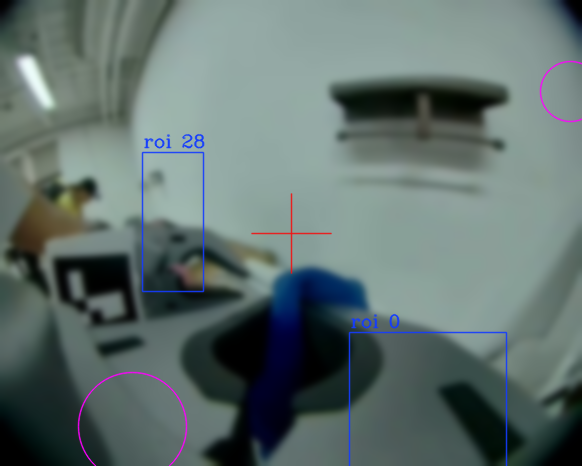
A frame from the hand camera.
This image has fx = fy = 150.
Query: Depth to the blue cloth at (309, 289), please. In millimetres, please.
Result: 106
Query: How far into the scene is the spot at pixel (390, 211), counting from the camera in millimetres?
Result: 301
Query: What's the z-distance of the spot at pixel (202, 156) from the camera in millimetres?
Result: 611
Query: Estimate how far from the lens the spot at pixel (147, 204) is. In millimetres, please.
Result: 2068
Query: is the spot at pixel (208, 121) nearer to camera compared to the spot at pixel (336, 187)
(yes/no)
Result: No.
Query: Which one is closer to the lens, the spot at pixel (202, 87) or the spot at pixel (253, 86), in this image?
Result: spot at pixel (253, 86)
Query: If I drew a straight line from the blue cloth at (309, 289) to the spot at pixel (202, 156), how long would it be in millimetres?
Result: 768
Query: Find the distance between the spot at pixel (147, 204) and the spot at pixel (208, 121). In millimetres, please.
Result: 2655
